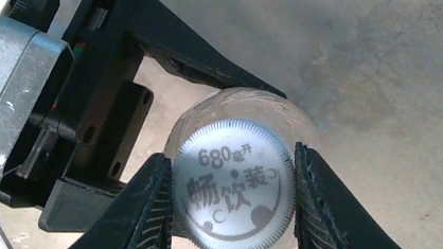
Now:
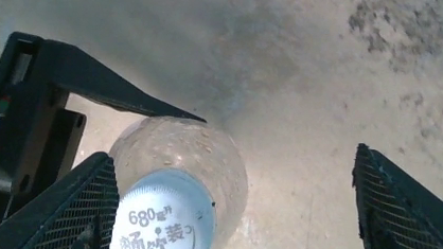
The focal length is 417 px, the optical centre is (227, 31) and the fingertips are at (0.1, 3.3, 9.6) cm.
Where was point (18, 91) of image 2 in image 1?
[93, 37]
